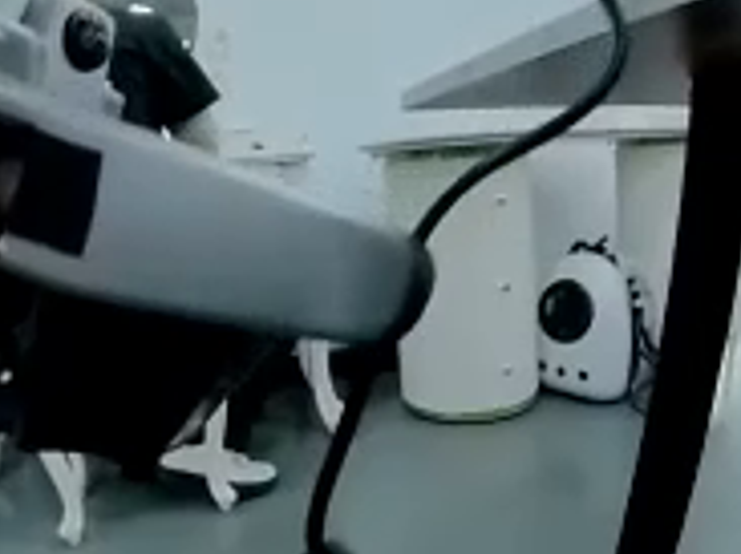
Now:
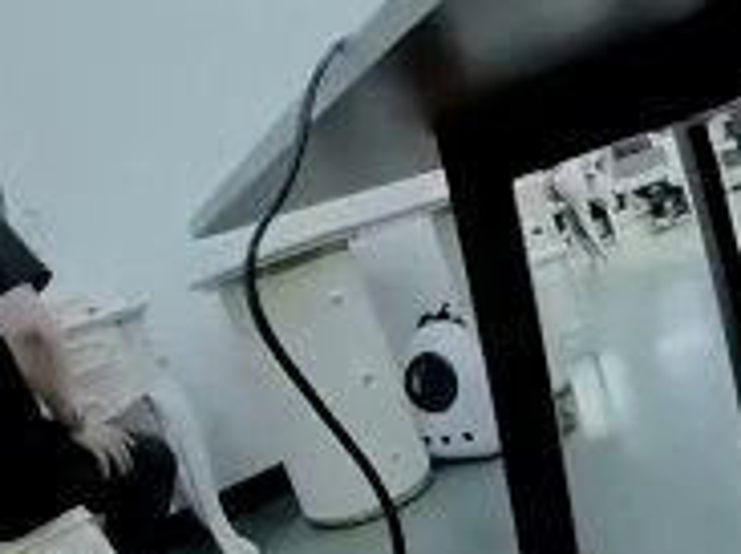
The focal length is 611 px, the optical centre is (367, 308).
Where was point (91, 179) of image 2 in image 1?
[286, 17]
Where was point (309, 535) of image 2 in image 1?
[401, 417]
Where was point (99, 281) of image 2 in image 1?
[272, 119]
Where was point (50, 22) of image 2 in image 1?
out of view
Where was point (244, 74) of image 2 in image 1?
out of view
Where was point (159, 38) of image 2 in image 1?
out of view
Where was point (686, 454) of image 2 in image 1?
out of view
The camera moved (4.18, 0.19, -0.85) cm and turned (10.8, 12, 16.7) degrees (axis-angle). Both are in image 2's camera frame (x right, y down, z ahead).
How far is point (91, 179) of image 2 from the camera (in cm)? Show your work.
Match in image 1: (286, 17)
Lens distortion: too large to triangulate
Depth ≈ 184.4 cm
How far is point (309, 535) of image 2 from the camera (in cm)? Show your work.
Match in image 1: (401, 417)
Lens distortion: too large to triangulate
Depth ≈ 163.0 cm
